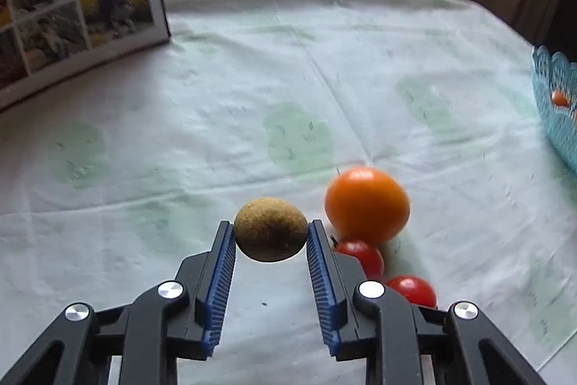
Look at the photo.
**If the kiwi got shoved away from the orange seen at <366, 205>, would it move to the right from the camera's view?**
no

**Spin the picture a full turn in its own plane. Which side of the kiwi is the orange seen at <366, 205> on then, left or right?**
right

